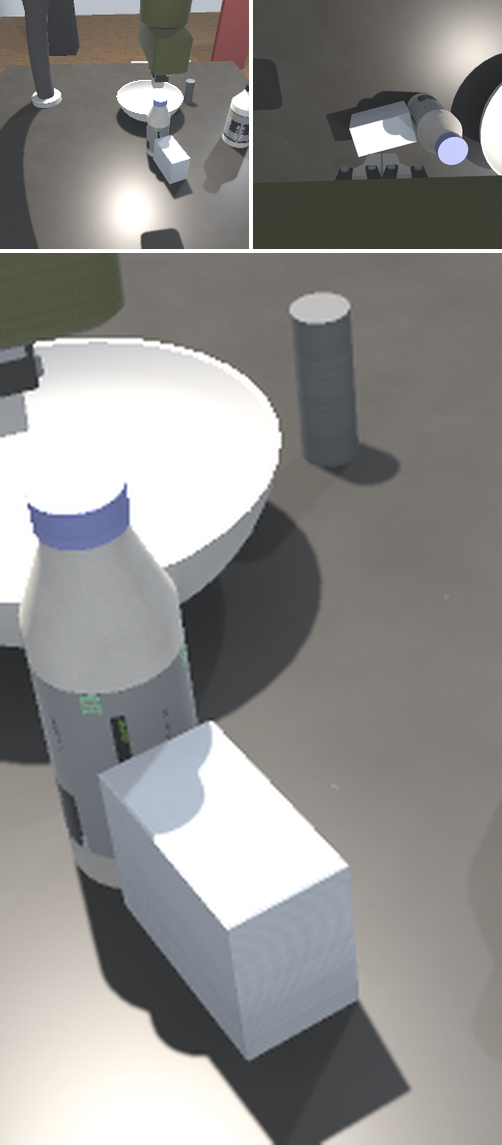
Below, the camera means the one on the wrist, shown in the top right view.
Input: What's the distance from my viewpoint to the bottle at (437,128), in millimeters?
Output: 273
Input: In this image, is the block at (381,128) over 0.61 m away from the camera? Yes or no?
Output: No.
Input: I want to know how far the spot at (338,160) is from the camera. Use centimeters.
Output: 41.8
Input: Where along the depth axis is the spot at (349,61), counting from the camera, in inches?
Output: 14.5
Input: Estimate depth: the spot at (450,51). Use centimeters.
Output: 36.8
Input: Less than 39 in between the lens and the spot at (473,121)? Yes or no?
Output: Yes.
